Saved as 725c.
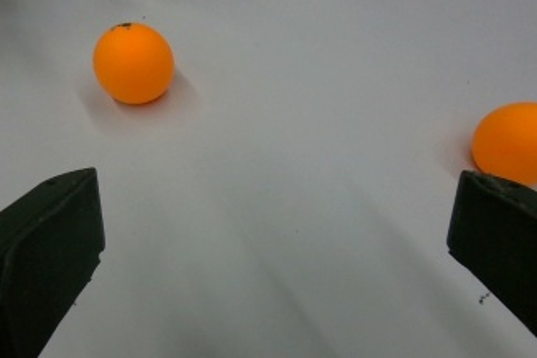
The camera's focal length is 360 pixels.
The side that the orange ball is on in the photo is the left.
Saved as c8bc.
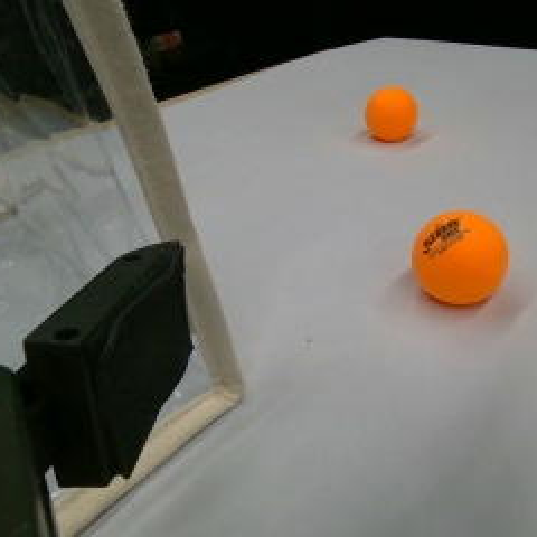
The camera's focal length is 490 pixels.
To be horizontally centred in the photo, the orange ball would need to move left.
